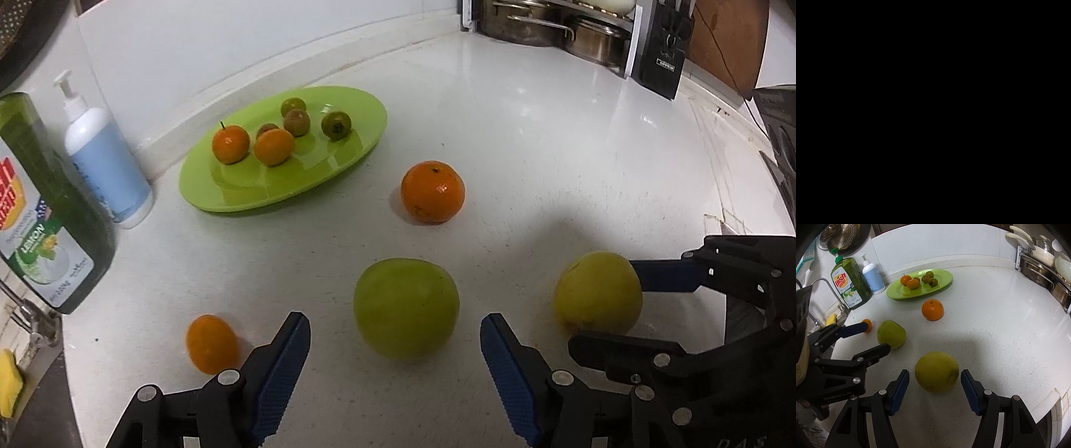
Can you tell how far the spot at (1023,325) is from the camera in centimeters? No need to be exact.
17
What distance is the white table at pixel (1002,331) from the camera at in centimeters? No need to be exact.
17
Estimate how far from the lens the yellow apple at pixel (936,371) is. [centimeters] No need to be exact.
10
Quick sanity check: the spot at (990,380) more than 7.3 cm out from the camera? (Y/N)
Y
